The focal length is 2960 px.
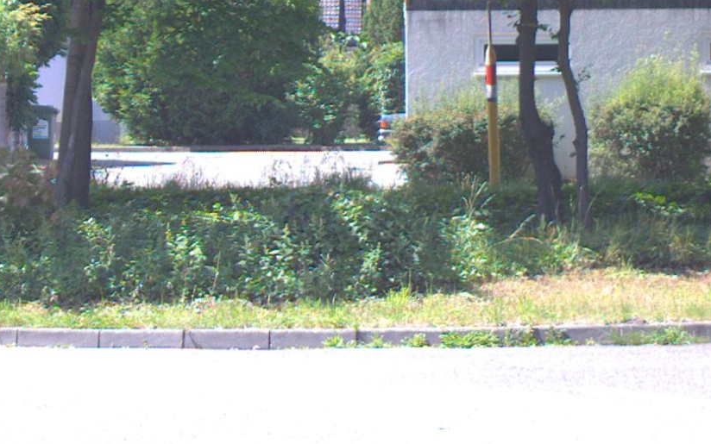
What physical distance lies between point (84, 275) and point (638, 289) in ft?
11.7

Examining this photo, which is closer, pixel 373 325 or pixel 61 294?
pixel 373 325

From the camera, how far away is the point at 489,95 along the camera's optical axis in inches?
1475

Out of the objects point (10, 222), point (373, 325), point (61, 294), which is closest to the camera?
point (373, 325)

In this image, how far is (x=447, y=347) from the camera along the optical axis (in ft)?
57.2

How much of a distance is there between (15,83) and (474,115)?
16860mm

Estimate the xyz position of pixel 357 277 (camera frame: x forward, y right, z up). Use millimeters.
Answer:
(18739, 12, -347)

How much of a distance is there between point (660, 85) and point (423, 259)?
17.6 metres

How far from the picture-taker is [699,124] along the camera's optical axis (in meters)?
35.7

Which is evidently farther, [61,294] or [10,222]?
[10,222]

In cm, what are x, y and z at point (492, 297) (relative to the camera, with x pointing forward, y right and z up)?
(1873, 86, -47)

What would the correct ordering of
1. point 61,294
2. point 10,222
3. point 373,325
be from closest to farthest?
point 373,325, point 61,294, point 10,222

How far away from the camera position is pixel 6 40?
158 ft

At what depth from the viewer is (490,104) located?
3683 cm

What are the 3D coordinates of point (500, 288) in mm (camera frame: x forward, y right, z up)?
(19129, 931, -421)

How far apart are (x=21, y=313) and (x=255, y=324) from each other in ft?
4.82

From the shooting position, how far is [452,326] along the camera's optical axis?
17734mm

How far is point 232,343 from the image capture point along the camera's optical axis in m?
17.4

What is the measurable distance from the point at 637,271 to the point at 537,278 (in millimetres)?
778

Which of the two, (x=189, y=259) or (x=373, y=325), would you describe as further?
(x=189, y=259)

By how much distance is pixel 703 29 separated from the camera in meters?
37.8

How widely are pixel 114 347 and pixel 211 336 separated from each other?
59cm

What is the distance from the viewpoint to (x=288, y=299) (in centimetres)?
1861
